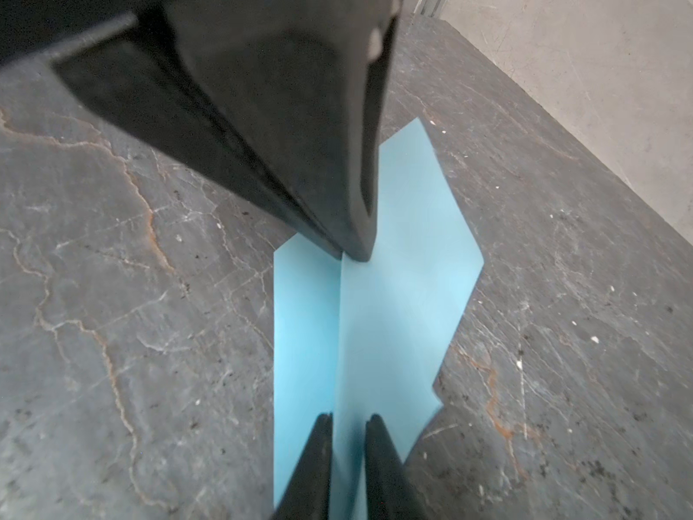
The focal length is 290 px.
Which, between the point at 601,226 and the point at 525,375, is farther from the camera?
the point at 601,226

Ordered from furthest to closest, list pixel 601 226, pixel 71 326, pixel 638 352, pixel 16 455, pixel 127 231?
1. pixel 601 226
2. pixel 638 352
3. pixel 127 231
4. pixel 71 326
5. pixel 16 455

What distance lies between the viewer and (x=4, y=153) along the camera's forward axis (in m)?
0.13

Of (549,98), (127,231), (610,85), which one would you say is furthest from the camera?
(549,98)

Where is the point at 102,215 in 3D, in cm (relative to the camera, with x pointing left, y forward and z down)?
(10.8, 13.1, -1.9)

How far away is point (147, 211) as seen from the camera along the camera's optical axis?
0.14 metres

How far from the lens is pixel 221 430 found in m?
0.10

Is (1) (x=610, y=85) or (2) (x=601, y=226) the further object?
(1) (x=610, y=85)

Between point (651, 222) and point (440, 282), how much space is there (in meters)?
0.35

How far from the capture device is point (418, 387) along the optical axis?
0.431 feet

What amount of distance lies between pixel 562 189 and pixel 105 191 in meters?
0.38

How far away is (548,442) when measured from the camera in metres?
0.14

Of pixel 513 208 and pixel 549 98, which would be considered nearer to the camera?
pixel 513 208

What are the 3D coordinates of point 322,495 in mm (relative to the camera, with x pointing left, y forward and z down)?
(5, 64, 49)

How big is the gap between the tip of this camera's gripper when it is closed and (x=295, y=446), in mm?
26

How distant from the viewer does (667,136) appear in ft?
1.20

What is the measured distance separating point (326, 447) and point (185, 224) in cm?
11.5

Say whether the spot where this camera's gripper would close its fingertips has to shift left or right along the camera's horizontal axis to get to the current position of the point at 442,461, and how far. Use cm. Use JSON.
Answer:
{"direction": "right", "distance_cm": 4.0}

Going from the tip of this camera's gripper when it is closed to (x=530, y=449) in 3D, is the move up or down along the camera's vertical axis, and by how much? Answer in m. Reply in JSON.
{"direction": "down", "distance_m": 0.034}

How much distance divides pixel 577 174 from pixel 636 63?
0.588 feet

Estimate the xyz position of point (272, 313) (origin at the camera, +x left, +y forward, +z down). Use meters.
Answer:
(0.033, 0.132, 0.023)

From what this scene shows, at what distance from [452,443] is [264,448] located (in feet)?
0.26

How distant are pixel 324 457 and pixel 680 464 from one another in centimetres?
22.2

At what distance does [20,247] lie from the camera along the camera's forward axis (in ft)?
0.37

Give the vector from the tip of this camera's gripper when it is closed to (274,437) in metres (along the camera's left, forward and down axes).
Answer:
(0.026, 0.013, 0.010)

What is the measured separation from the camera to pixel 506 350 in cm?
16.4

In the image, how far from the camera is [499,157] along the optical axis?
297 millimetres
